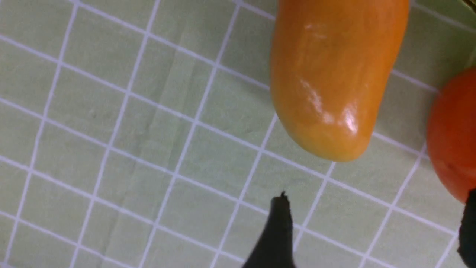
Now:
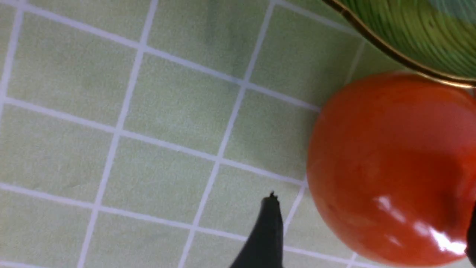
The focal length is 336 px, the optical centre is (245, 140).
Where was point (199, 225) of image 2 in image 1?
[331, 176]
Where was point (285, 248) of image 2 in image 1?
[398, 209]
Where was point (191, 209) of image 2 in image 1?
[327, 161]
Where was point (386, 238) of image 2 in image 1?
out of view
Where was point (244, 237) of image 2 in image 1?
[364, 194]
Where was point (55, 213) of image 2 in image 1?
[233, 150]
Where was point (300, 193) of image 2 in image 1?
[417, 162]
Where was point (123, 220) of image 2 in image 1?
[277, 162]
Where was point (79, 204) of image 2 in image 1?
[250, 146]
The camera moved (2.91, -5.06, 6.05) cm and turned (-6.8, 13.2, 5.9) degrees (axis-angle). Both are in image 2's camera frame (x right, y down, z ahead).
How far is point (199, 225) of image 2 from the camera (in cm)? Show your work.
In image 1: (331, 176)
Lens distortion: small
Without the rotation = (331, 176) rotated by (6.8, -13.2, -5.9) degrees = (253, 131)
Parallax in y = 131 - 225 = -94 px
Pixels from centre = 131 - 140 = -9 px
Depth = (focal length * move down - pixels from centre * move ahead) / parallax = (336 * (-5.06) - (-9) * 6.05) / (-94) = (-1700.16 - (-54.45)) / (-94) = -1645.71 / (-94) = 17.5 cm
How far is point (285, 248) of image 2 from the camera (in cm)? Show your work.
In image 1: (398, 209)
Lens distortion: small
Without the rotation = (398, 209) rotated by (6.8, -13.2, -5.9) degrees = (314, 154)
Parallax in y = 154 - 248 = -94 px
Pixels from centre = 154 - 140 = 14 px
Depth = (focal length * move down - pixels from centre * move ahead) / parallax = (336 * (-5.06) - 14 * 6.05) / (-94) = (-1700.16 - 84.7) / (-94) = -1784.86 / (-94) = 19.0 cm
